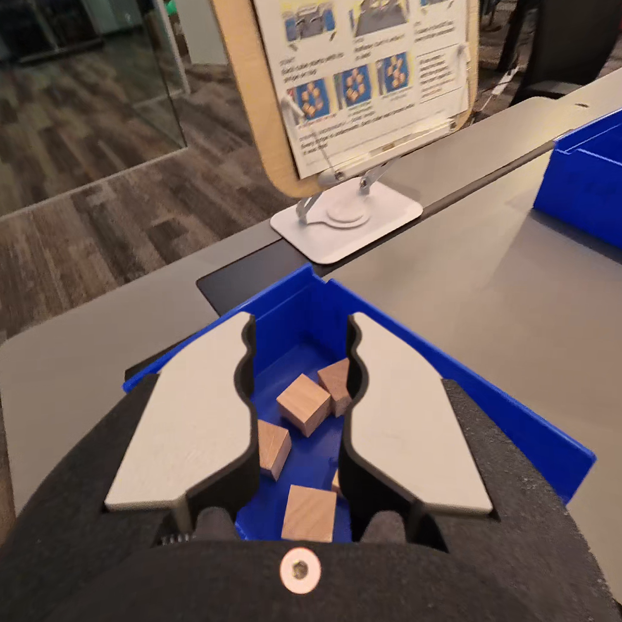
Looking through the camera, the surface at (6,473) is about 1.031 m away.
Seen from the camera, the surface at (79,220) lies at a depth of 2.056 m.
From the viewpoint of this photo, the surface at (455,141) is 0.750 m away.
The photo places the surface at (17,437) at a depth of 0.349 m.
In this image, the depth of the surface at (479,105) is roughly 2.662 m.
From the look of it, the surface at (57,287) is 1.642 m from the camera.
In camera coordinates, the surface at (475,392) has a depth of 0.261 m.
